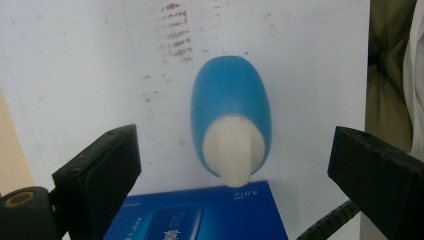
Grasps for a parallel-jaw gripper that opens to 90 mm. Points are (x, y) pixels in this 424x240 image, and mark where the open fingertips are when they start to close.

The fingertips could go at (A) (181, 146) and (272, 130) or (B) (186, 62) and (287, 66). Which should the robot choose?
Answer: A

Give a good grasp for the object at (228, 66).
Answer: [[164, 133], [287, 121]]

